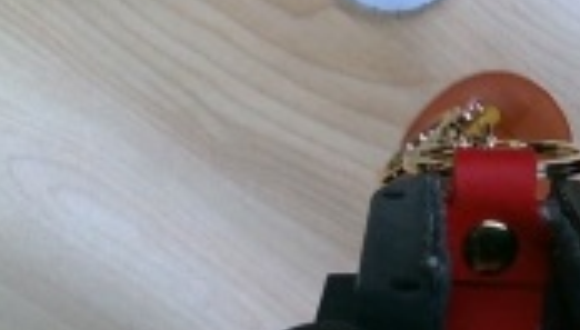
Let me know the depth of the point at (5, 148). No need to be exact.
33 centimetres.

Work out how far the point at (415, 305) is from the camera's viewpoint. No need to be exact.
8 centimetres.

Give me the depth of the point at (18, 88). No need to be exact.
33 centimetres.

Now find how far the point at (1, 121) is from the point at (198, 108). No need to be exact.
8 centimetres.

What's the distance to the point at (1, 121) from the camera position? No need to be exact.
33 centimetres.

